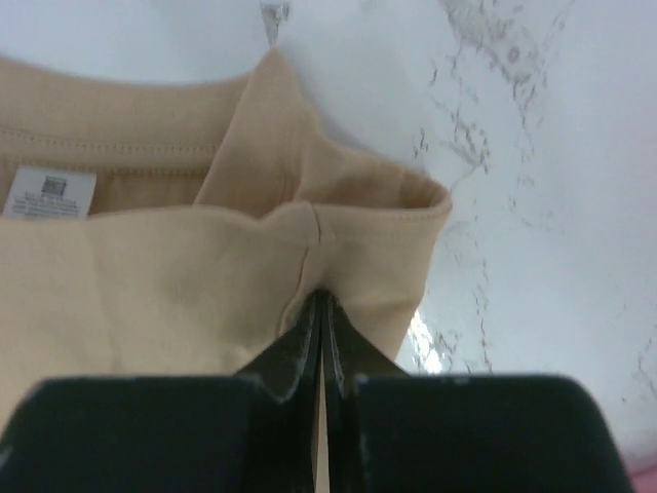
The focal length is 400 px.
By what amount is the spot at 447,199 deeper than the spot at 178,426? I need it in cm. Number only.
10.2
Give the depth of the spot at 48,298 relative to the camera. I need it in cm. Number only.
14.0
distance from the spot at 48,298 to the spot at 178,426? I need it in cm. Number only.
13.8
How far is the spot at 68,141 from me, looking through this camera? I need it in cm. Number only.
13.3
Measure the straight-line distance from the spot at 447,199 to the spot at 68,141. I need it in cm. Number only.
12.8
